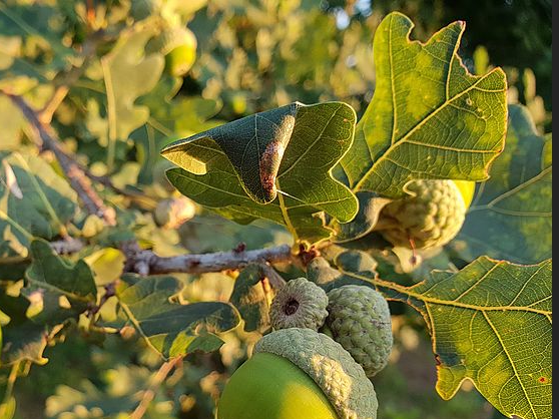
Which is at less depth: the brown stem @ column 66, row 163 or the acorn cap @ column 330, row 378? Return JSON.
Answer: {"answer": "acorn cap"}
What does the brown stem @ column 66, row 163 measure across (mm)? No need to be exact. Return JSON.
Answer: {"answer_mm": 4}
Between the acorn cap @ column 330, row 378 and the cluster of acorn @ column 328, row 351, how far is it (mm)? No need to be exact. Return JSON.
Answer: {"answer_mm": 5}
